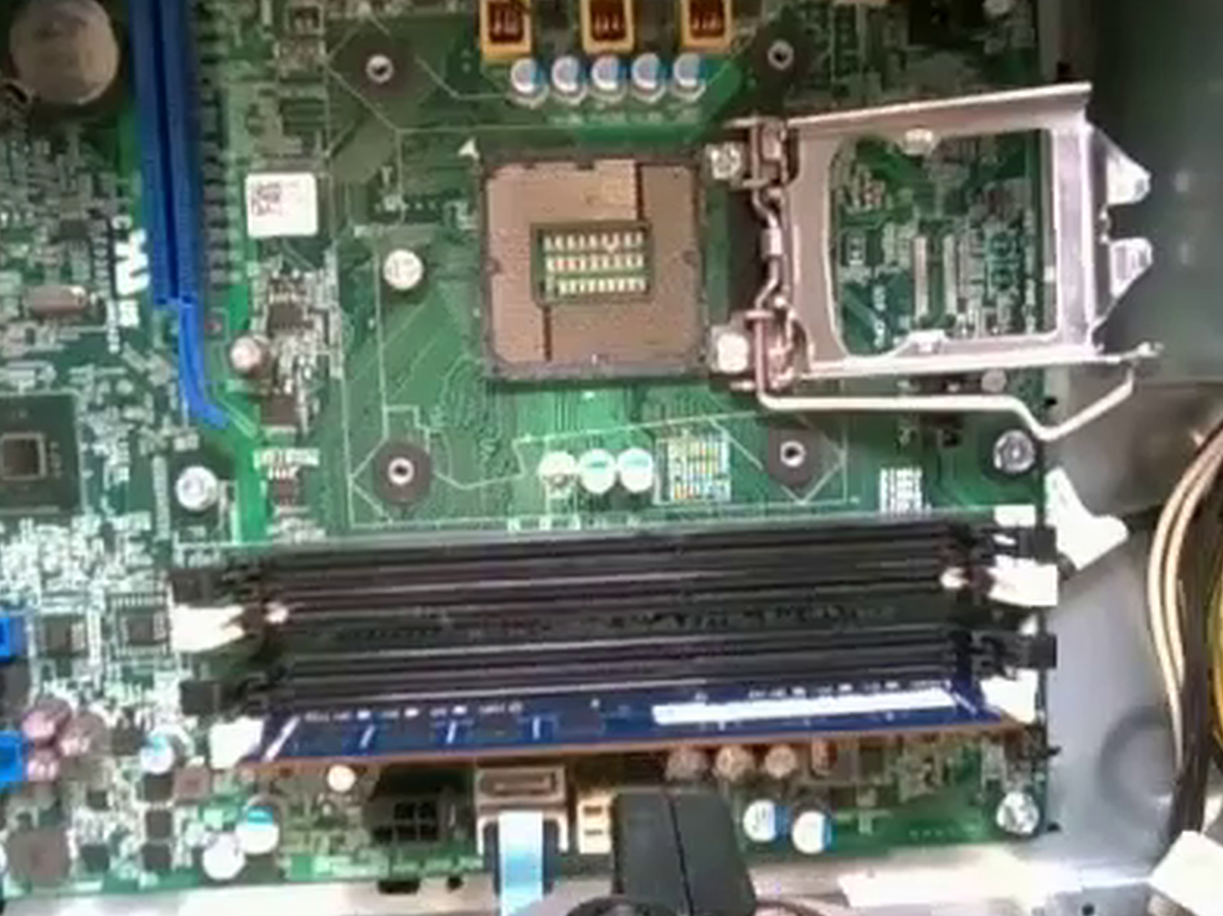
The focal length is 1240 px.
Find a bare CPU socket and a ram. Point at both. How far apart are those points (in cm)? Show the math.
Bare CPU socket: at (597, 265), depth ≈ 23.5 cm
Ram: at (616, 713), depth ≈ 22.7 cm
Gap in the image plane ≈ 8.3 cm
Depth gap = 23.5 − 22.7 = 0.8 cm
Total distance = √(gap in the image plane² + depth gap²) = √(8.3² + 0.8²) = 8.3 cm
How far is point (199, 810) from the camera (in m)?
0.243
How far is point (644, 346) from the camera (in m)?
0.236
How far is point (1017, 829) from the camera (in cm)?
24.7
